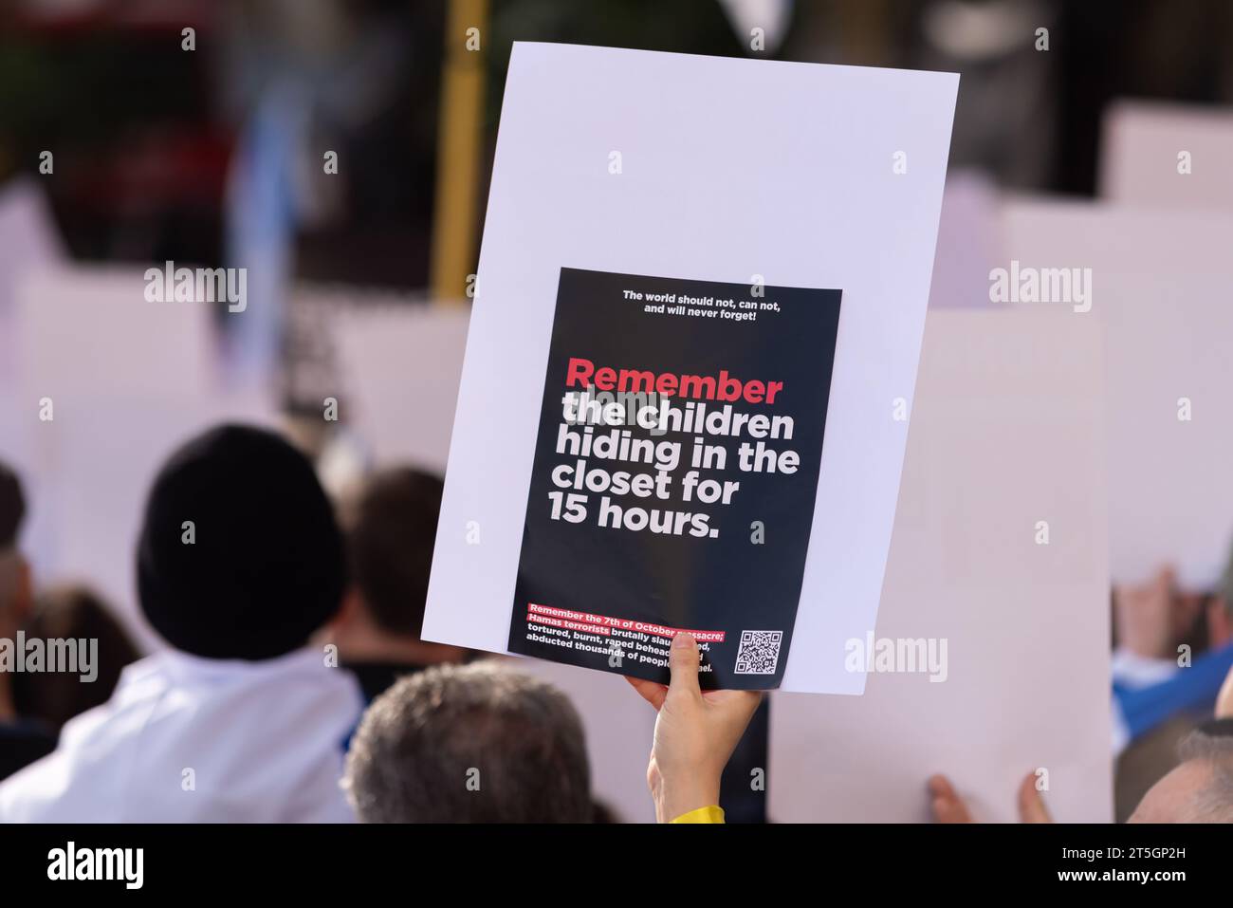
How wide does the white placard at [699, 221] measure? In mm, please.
347 mm
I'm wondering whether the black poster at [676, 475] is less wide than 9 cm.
nope
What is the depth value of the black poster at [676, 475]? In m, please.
1.637 m
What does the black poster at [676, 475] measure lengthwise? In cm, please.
29.9 cm
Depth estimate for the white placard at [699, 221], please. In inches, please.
65.3 in
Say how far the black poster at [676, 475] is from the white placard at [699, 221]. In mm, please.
194 mm
